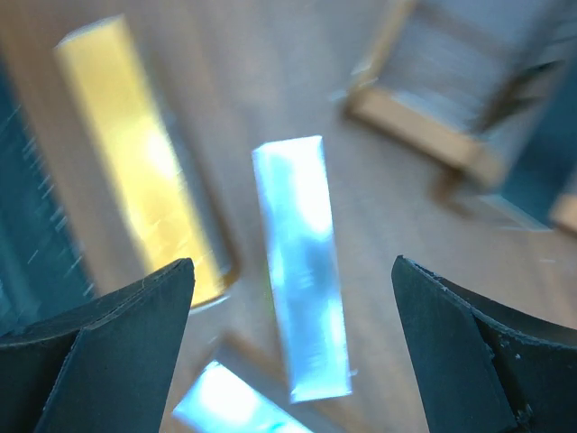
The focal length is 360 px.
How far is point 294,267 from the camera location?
22.7cm

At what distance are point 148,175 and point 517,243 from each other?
27.2 centimetres

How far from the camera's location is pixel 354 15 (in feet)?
0.876

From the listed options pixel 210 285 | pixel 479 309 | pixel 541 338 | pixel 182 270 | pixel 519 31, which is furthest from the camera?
pixel 519 31

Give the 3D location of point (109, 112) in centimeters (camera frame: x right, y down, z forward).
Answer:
(-11.5, -6.8, 21.7)

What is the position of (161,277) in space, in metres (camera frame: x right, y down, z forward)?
(-0.045, 0.018, 0.118)

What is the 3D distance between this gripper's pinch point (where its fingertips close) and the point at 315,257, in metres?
0.079

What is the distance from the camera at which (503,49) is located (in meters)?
0.264

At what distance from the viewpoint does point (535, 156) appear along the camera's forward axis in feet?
0.650

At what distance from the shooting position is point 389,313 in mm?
272

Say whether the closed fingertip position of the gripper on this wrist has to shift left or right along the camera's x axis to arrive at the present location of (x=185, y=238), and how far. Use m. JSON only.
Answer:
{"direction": "left", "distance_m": 0.068}

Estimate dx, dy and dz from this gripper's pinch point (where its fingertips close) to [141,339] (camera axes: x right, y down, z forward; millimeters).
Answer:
(-42, 15, -50)

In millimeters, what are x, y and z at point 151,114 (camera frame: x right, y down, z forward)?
(-90, -67, 219)

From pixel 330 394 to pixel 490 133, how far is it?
0.681 feet

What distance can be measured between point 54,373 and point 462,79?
295 millimetres

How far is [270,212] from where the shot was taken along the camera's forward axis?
0.226 m

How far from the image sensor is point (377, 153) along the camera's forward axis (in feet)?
0.884

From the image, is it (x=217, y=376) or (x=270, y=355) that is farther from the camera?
(x=270, y=355)

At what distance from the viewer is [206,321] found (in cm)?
27.0

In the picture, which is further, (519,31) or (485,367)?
(519,31)

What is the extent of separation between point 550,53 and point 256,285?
24.6 cm

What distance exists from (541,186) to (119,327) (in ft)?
0.718

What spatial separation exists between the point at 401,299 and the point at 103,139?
0.197 metres

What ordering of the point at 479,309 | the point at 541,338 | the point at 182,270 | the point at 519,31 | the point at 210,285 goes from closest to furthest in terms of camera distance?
1. the point at 541,338
2. the point at 479,309
3. the point at 182,270
4. the point at 210,285
5. the point at 519,31

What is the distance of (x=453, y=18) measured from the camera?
0.263m

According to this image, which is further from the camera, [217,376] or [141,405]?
[217,376]

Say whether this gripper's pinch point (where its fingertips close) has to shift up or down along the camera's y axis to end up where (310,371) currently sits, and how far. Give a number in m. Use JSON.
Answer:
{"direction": "down", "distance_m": 0.078}
